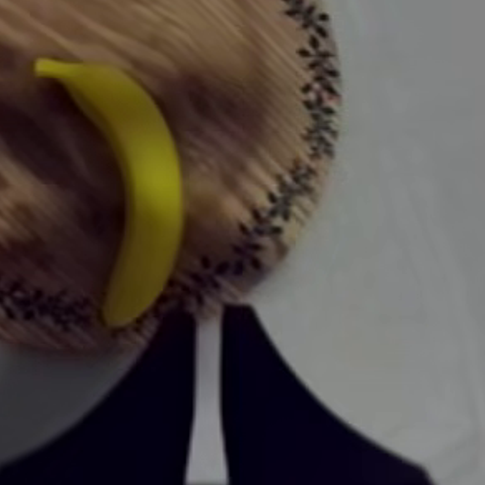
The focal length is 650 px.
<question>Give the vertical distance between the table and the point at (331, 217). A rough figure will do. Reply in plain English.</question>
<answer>Measured up from the table, the point at (331, 217) is at 0in.</answer>
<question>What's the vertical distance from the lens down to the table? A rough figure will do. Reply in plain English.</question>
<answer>The lens's height over the table is 14in.</answer>
